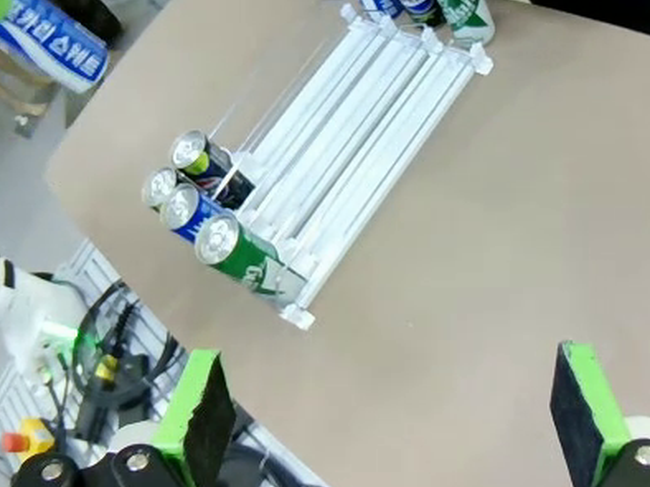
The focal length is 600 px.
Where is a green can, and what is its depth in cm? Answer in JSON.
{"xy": [226, 246], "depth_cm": 54.5}
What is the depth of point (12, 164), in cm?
292.9
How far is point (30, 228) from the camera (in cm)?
254.1
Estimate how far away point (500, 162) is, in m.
0.643
